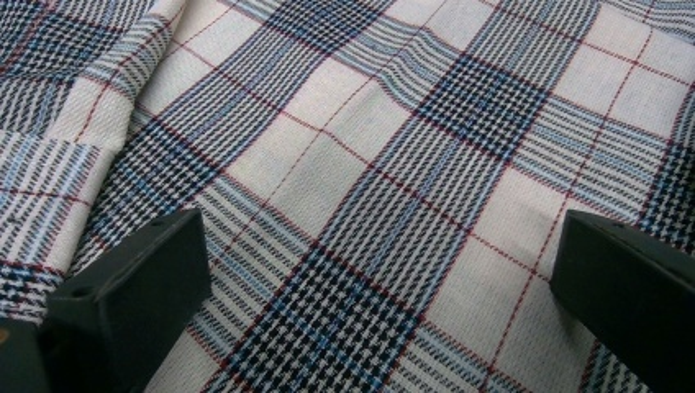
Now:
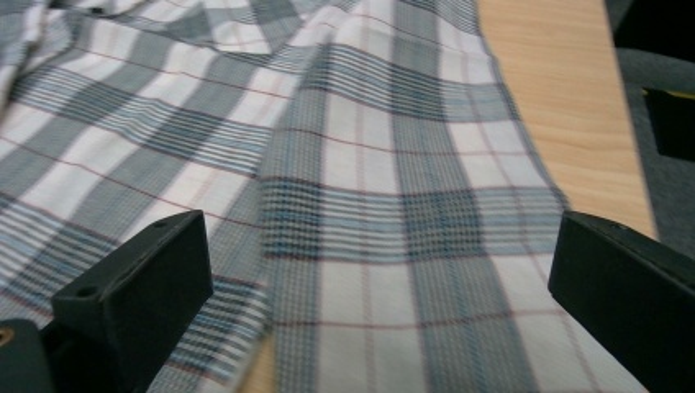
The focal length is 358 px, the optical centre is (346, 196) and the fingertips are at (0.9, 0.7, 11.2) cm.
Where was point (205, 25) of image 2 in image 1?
out of view
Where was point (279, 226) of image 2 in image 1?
out of view
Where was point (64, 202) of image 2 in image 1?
[306, 199]
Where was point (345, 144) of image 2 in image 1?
out of view
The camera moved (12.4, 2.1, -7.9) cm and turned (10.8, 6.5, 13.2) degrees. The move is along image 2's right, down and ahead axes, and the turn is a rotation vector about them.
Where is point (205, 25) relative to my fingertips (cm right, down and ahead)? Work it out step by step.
Match in image 1: out of view, so can't triangulate
Estimated depth: about 28.1 cm
Right of the camera: about -11.2 cm
Down from the camera: about -13.6 cm
From the fingertips = (right, down, depth) - fingertips = (-11.2, -13.6, 28.1) - (0.9, 0.7, 11.2) = (-12.1, -14.3, 16.9) cm
Between the fingers? no
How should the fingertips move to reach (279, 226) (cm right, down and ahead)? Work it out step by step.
Match in image 1: out of view, so can't triangulate
Estimated depth: about 15.2 cm
Right of the camera = (x - centre x) * depth / focal length = (279 - 346) * 15.2 / 358 = -2.8 cm
Down from the camera = (y - centre y) * depth / focal length = (226 - 196) * 15.2 / 358 = 1.3 cm
From the fingertips = (right, down, depth) - fingertips = (-2.8, 1.3, 15.2) - (0.9, 0.7, 11.2) = (-3.7, 0.6, 4.0) cm
Between the fingers? no
